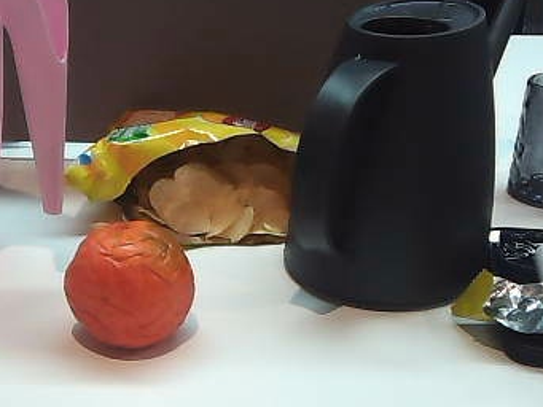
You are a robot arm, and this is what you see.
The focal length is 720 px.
If one arm comes in from the left edge of the photo and another from the right, which arm is nearer to the black jug, left or right?
=> Right
Suppose the picture is mirrored top-to-bottom. Is the orange ball then to the right or left of the black jug?
=> Left
If this image were a map with north pointing down, which of the black jug or the orange ball would lie further north?
=> The orange ball
To centre the orange ball by extending the frame, which side should I extend, left or right?
=> Left
Viewed upside down, would the orange ball look higher in the photo than the black jug?
=> Yes
